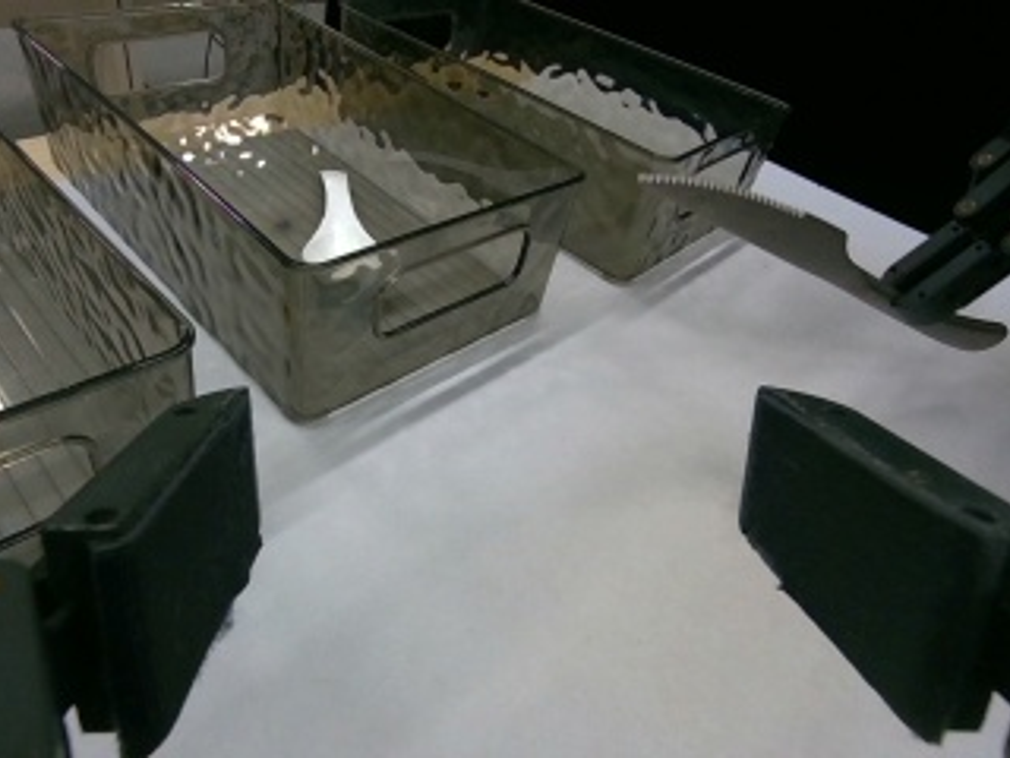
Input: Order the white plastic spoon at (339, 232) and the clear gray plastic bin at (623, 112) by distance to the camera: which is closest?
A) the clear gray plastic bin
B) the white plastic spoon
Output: B)
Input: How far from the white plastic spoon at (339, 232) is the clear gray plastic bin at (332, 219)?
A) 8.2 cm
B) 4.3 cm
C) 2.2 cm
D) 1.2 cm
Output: D)
